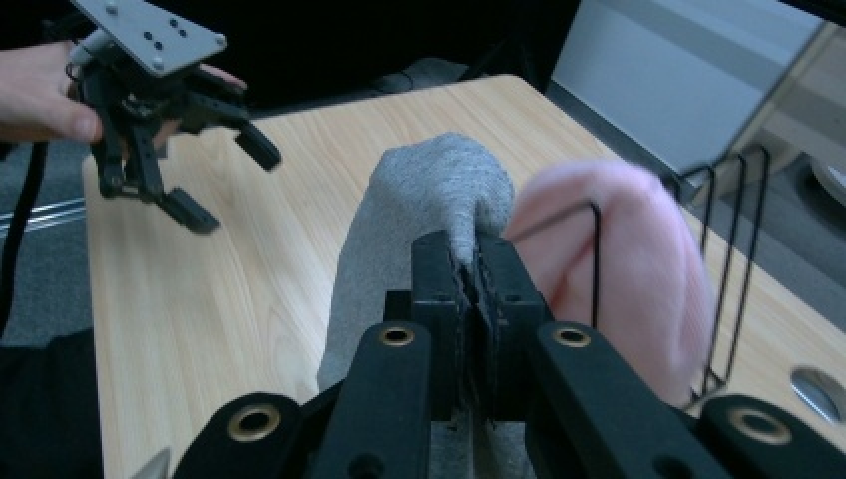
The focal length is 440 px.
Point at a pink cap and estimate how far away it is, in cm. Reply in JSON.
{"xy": [629, 270], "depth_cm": 22.1}
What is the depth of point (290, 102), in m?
1.584
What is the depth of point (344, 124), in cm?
55.6
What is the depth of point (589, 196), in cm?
22.6
